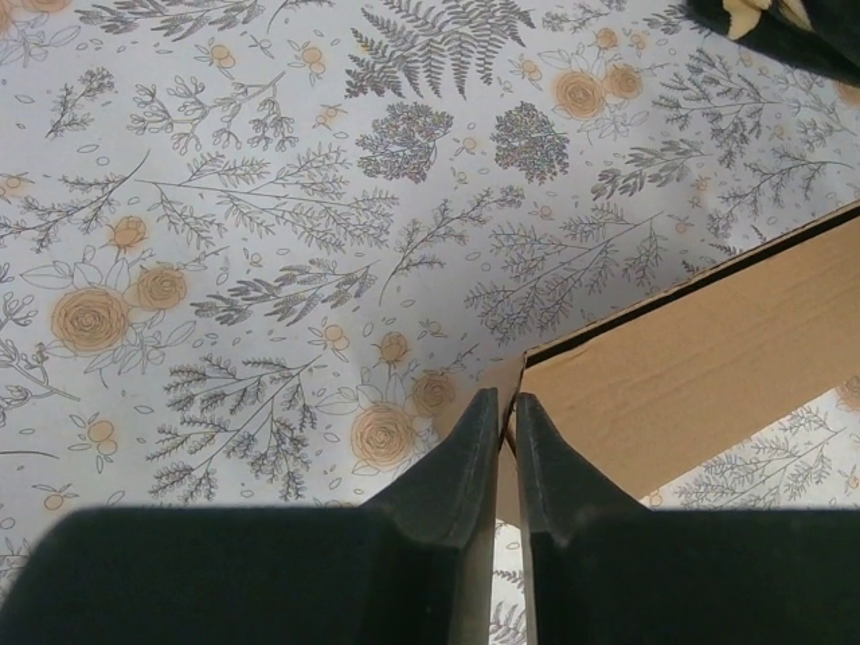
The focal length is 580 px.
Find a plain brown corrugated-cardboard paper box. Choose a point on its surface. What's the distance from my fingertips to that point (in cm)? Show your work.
Where the fingertips would meet: pixel (510, 401), depth ≈ 14.9 cm
Plain brown corrugated-cardboard paper box: pixel (660, 386), depth ≈ 21.2 cm
Forward = object depth − fingertip depth = 21.2 − 14.9 = 6.3 cm
Right of the fingertips ≈ 5.4 cm
Down from the fingertips ≈ 0.2 cm
Total distance = √(forward² + right² + down²) = √(6.3² + 5.4² + 0.2²) = 8.3 cm
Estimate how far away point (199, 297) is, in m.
0.35
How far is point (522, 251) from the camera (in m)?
0.41
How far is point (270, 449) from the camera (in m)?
0.35
